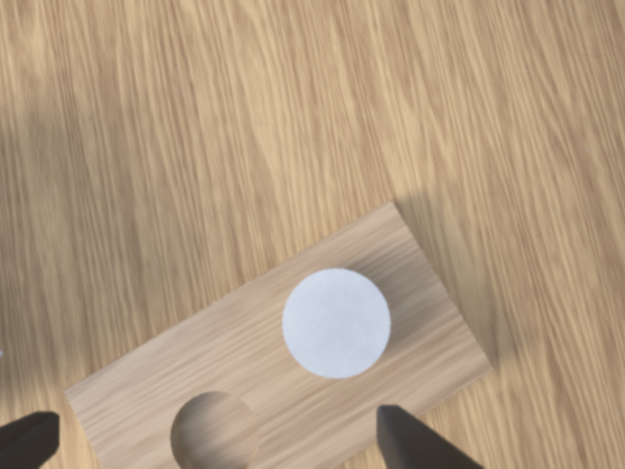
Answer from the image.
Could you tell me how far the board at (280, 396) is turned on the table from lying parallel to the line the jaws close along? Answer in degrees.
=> approx. 30°
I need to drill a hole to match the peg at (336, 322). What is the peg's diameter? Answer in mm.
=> approx. 43 millimetres
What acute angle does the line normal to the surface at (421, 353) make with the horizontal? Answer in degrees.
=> approx. 90°
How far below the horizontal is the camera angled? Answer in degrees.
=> approx. 85°
